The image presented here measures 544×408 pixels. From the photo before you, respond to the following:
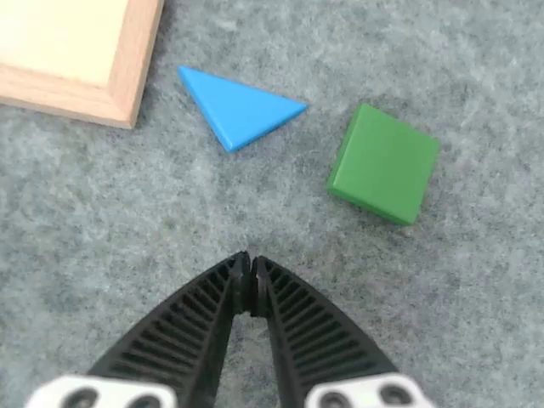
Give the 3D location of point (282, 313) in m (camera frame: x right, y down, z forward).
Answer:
(0.001, 0.029, 0.103)

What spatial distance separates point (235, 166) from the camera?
14.1 cm

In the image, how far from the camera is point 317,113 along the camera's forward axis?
0.493 feet

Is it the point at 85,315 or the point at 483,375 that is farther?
the point at 483,375

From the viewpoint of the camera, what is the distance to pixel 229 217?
5.47 inches

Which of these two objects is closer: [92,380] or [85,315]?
[92,380]

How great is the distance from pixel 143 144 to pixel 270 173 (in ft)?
0.153

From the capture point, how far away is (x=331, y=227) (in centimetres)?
14.6

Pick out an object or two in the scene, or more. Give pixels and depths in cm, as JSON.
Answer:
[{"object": "green square", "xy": [384, 164], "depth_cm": 14.3}, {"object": "light blue triangle", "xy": [239, 111], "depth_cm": 13.5}]

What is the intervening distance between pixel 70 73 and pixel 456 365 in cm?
17.7

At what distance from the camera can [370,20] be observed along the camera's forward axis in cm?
16.0

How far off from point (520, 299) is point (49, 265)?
179 millimetres

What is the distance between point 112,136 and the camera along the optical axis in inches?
5.28

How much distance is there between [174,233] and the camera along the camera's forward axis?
0.134m

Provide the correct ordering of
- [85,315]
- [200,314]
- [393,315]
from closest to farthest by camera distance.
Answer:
[200,314] → [85,315] → [393,315]

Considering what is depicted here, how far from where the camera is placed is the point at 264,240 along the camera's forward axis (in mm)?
140

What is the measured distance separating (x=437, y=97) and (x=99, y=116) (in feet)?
0.430

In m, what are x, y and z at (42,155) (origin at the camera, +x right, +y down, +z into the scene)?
(-0.079, -0.016, 0.129)
